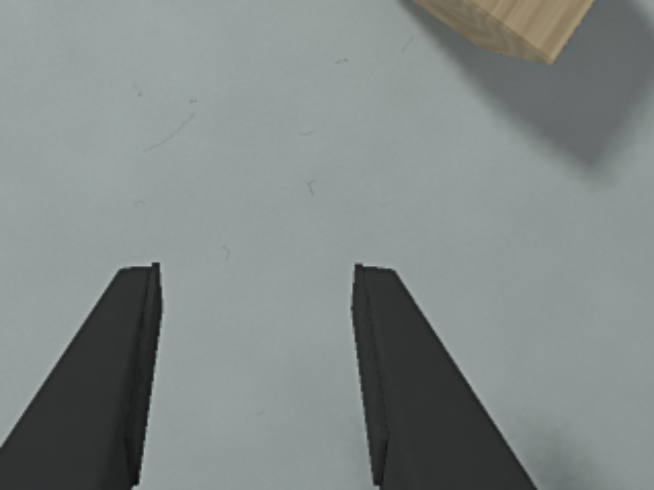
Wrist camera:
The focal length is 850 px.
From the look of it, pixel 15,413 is 20.0 centimetres from the camera.
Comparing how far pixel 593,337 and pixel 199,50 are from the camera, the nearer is pixel 199,50.
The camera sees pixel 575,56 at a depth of 21.0 centimetres.
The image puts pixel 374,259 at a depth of 21.2 centimetres.
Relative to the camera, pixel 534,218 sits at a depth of 22.1 centimetres.
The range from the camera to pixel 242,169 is 19.6 centimetres.
